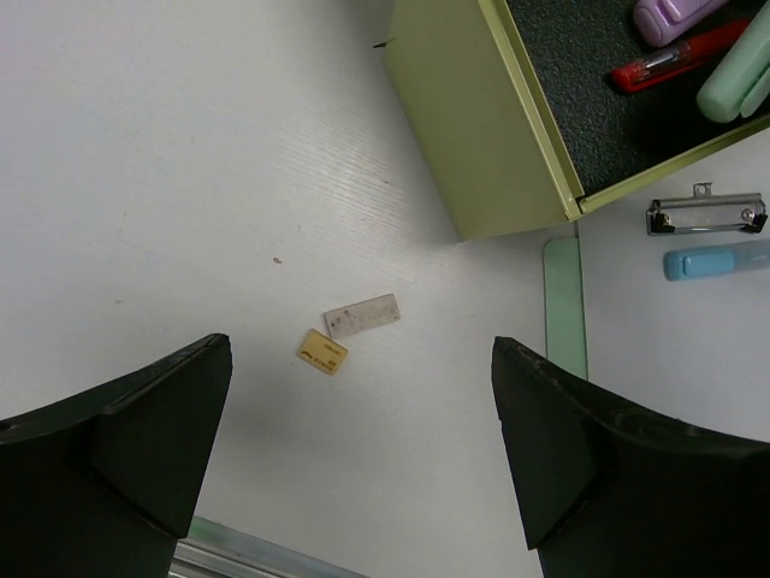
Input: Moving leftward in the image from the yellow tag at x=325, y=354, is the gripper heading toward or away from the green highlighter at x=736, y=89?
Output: away from
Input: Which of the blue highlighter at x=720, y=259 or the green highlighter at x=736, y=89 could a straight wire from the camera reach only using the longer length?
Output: the blue highlighter
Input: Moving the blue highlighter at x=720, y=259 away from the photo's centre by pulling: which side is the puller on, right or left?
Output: right
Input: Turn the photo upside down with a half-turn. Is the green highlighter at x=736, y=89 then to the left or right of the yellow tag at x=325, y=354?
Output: left
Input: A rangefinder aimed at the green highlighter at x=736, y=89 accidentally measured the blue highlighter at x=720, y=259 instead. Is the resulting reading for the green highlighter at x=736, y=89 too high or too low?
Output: too high
